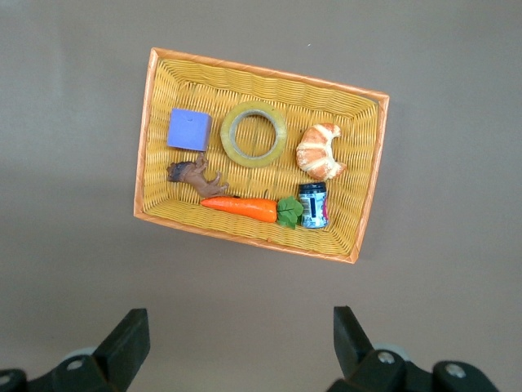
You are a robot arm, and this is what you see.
Compute the up-down displacement of the small can @ (314, 204) from the gripper's pointing axis in the gripper frame. Give it in cm. Digits only. Use signs: + is down.
-0.3

In order to align with the small can @ (314, 204), should the arm translate left or right?
right

Is the separation between the carrot @ (243, 207) and the tool tip below 21 cm?
no

How far ahead of your fingertips is the small can @ (314, 204), counting only the way the gripper faces? Give it in cm. Digits only.
38.1

